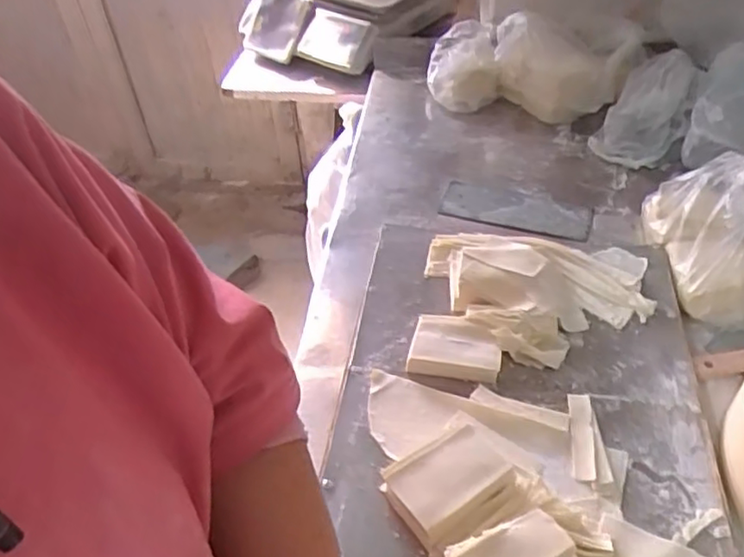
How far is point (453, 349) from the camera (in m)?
0.663
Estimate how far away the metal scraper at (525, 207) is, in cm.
87.1
